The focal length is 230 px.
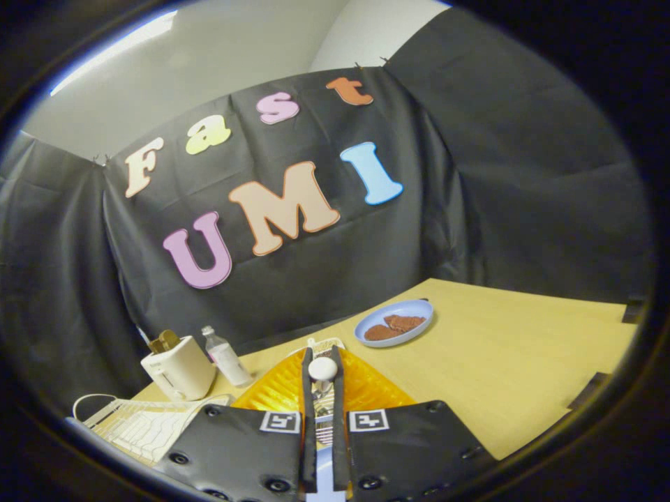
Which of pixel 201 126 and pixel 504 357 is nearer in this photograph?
pixel 504 357

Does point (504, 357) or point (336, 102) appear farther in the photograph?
point (336, 102)

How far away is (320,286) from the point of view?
881 millimetres

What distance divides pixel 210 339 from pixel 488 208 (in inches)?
42.80

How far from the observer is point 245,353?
2.778 ft

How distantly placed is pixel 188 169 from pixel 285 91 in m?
0.684

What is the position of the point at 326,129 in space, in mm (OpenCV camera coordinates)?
(-33, -638, 905)

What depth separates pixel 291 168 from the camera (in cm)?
88.7

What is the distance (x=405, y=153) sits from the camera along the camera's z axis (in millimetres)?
869

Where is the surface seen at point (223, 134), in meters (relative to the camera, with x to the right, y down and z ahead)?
(-0.526, -0.657, 0.872)

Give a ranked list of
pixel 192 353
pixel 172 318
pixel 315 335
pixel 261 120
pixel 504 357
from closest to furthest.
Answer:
pixel 504 357
pixel 192 353
pixel 315 335
pixel 172 318
pixel 261 120

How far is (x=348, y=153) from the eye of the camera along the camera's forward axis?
905 millimetres

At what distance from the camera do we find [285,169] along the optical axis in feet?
2.901

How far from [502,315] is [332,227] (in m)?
0.690

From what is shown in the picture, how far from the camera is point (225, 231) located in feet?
2.806

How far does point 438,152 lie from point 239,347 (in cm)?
131.3

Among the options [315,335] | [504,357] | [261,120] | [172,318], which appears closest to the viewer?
[504,357]

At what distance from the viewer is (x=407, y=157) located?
86.8 centimetres

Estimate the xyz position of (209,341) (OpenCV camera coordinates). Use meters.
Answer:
(-0.288, 0.238, 0.432)

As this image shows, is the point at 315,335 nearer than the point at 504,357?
No

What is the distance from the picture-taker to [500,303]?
39.7 centimetres

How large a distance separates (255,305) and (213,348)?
1.448 feet

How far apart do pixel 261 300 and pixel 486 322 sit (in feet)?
2.568
